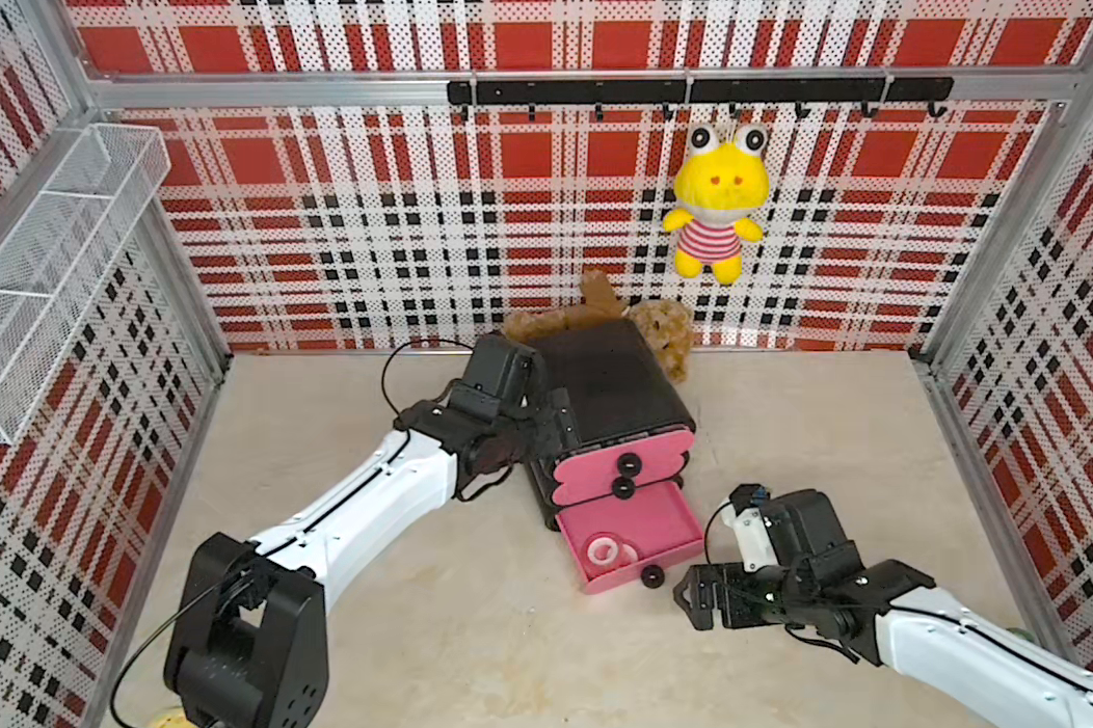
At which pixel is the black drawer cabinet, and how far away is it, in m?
(616, 391), 0.971 m
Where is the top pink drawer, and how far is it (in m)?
(667, 443), 0.906 m
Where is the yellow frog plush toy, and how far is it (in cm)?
(721, 181), 93.5 cm
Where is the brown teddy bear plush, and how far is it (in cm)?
(671, 330), 115.8 cm
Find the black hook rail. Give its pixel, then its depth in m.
(598, 91), 0.903 m
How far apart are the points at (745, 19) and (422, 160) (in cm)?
43.7
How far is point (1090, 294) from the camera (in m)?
0.938
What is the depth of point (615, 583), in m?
0.962
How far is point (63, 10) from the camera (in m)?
0.854
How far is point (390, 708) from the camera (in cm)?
87.9
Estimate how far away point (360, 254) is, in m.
1.154
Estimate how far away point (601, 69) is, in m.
0.919
